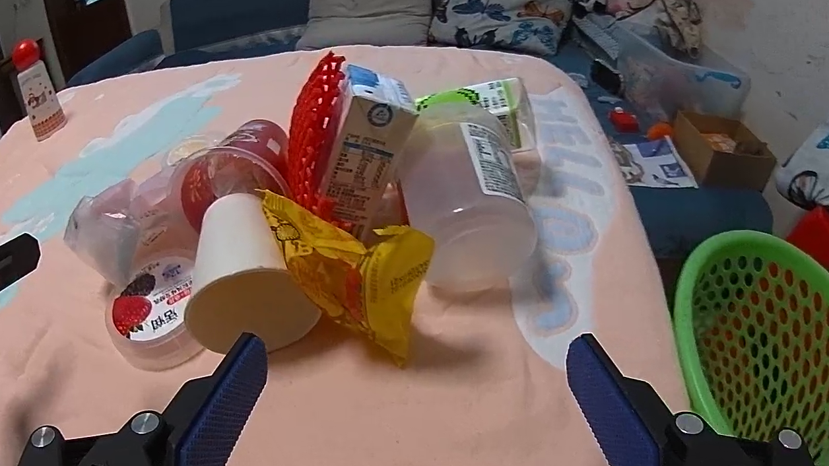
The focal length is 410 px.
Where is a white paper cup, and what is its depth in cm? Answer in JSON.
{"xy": [245, 276], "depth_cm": 18.3}
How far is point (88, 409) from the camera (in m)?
0.175
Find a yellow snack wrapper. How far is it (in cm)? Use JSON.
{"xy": [360, 276], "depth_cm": 17.5}
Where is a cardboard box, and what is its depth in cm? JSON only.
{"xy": [723, 151], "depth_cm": 77.0}
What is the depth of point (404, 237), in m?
0.166
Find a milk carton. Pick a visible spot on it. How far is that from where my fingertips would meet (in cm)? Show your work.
Where the fingertips would meet: at (420, 338), depth ≈ 12.9 cm
Milk carton: at (367, 144), depth ≈ 23.2 cm
Forward = object depth - fingertip depth = 23.2 - 12.9 = 10.3 cm
Right of the fingertips ≈ -3.0 cm
Down from the fingertips ≈ -8.4 cm
Total distance = sqrt(forward^2 + right^2 + down^2) = sqrt(10.3^2 + (-3.0)^2 + (-8.4)^2) = 13.6 cm
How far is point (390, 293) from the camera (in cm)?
17.9
